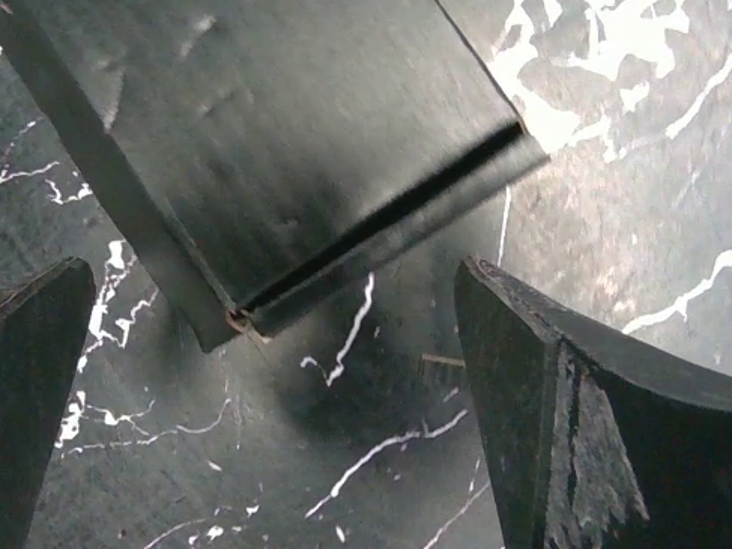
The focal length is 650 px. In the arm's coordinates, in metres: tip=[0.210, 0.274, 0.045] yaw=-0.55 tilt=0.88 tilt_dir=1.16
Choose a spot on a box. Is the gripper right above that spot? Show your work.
Box: pixel (268, 97)
Where the gripper would land: (269, 271)
Offset right in the image ~ 0.000 m
Offset up in the image ~ 0.040 m
Image right, in the arm's axes = (cos(yaw), sin(yaw)) = (cos(-0.55), sin(-0.55)) = (0.853, -0.523)
Image up, in the arm's axes = (-sin(yaw), cos(yaw)) = (0.523, 0.853)
Move = offset right * image right + offset up * image up = 0.000 * (0.853, -0.523) + 0.040 * (0.523, 0.853) = (0.021, 0.034) m
New position = tip + move = (0.210, 0.274) + (0.021, 0.034) = (0.231, 0.308) m
Distance to move = sqrt(0.021**2 + 0.034**2) = 0.040 m
Lined up (within 0.02 m)? 0.040 >= 0.02, so no
